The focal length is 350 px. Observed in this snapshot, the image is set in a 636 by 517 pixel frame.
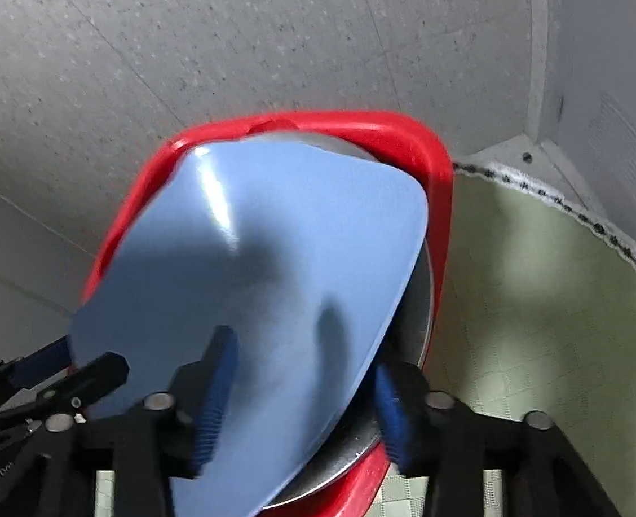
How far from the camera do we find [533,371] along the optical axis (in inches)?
6.08

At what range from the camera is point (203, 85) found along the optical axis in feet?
2.60

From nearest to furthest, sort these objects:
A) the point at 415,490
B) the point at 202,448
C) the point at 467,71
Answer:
the point at 202,448 → the point at 415,490 → the point at 467,71

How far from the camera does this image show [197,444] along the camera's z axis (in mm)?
68

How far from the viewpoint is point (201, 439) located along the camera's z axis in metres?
0.07

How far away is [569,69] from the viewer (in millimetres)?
774

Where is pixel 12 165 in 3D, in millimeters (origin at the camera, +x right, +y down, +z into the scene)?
(-982, -287, 763)

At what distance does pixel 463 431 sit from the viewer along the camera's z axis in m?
0.07

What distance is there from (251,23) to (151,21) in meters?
0.24

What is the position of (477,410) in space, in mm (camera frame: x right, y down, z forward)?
(85, 81, 157)

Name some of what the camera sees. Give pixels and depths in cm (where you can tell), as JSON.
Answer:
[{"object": "steel bowl", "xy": [353, 455], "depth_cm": 12.1}, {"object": "blue plate", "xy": [259, 280]}, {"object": "red tray", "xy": [433, 167]}]

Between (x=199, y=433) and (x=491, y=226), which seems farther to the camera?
(x=491, y=226)

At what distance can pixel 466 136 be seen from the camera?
3.789 feet

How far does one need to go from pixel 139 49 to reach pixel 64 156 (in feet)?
1.43

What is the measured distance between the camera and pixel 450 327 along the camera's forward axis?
7.12 inches

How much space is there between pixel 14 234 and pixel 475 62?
166.3cm

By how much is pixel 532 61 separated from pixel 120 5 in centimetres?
126.1

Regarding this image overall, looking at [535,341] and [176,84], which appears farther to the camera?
[176,84]
